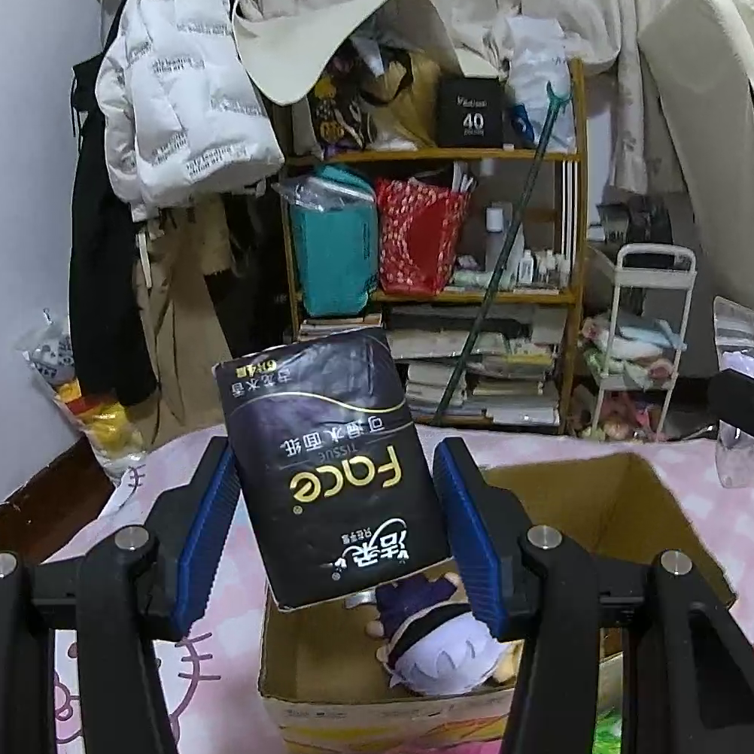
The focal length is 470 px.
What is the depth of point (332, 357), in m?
0.11
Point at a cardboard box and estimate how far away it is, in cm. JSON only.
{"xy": [329, 672], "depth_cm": 24.4}
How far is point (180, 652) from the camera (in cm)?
25.9
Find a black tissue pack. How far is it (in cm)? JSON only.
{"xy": [342, 502], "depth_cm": 10.1}
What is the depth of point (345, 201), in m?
0.96
